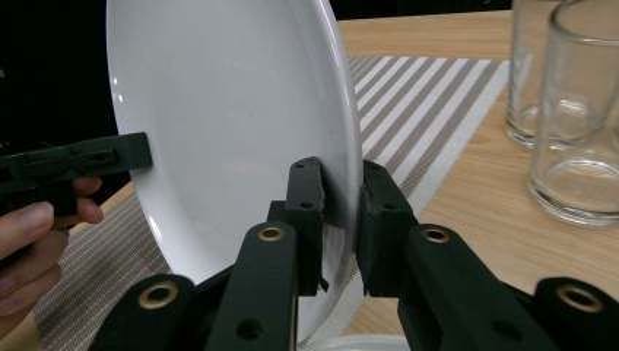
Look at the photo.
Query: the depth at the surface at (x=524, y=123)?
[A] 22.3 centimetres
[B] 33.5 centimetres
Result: A
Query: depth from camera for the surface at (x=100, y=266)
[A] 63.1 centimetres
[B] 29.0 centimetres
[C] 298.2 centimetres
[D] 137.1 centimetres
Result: B
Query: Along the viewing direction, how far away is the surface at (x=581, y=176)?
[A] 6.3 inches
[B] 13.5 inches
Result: A
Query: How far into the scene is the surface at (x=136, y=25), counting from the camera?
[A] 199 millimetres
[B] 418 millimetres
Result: A
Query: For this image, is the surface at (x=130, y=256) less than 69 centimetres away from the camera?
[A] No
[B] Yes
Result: B
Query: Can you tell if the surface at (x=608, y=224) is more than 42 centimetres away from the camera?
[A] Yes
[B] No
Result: B
